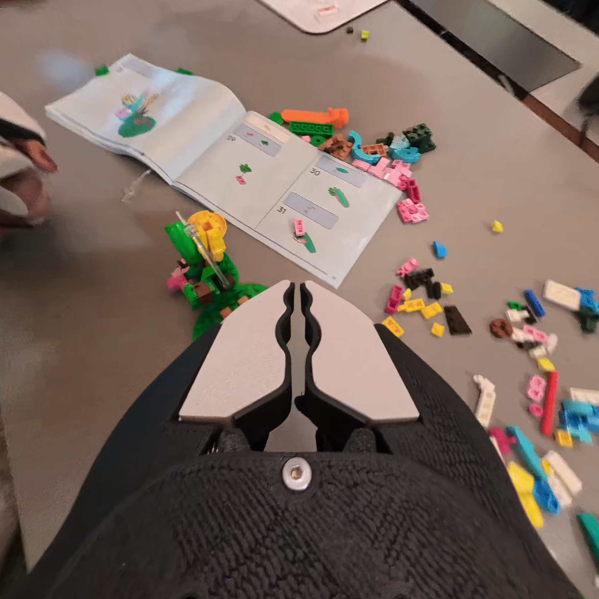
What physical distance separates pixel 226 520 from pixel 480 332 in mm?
227

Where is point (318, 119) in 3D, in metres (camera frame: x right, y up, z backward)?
(0.020, 0.198, -0.277)

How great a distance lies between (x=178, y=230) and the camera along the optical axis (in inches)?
6.82

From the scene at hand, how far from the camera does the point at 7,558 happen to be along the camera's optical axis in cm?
16.3

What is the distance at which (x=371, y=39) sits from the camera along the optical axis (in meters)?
0.331

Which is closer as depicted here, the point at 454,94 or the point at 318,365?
the point at 318,365

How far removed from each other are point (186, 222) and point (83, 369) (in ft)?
0.468

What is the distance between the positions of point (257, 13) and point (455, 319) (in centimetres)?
47.6

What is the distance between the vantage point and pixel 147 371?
0.643 ft

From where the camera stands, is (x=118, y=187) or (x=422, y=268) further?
(x=118, y=187)

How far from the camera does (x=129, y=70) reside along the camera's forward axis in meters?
0.308

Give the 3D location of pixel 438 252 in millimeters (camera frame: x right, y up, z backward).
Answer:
(124, 42, -224)

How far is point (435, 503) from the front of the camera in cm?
4.6

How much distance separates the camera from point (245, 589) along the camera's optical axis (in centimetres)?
3.7

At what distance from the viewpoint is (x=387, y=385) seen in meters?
0.072

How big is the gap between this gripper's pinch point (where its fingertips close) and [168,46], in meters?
0.407

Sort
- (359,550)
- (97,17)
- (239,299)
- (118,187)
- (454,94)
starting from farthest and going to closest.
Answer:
1. (97,17)
2. (454,94)
3. (118,187)
4. (239,299)
5. (359,550)

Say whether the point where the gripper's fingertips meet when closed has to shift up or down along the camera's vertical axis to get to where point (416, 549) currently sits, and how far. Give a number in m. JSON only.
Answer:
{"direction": "down", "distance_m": 0.049}

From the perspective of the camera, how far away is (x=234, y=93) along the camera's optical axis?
298 mm

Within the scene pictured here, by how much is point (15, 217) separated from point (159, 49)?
291mm

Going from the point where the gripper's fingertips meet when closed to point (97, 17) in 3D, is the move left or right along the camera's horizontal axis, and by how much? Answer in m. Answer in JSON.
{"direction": "left", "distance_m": 0.278}

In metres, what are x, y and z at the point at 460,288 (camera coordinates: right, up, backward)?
(0.139, 0.010, -0.217)

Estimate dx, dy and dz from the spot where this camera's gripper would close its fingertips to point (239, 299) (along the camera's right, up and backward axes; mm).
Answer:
(-50, -8, -64)

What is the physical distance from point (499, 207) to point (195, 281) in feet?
0.956

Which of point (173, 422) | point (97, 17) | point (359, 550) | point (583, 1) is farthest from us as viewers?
point (583, 1)

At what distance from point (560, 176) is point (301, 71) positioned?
1.020 ft

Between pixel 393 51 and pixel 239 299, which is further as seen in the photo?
pixel 393 51
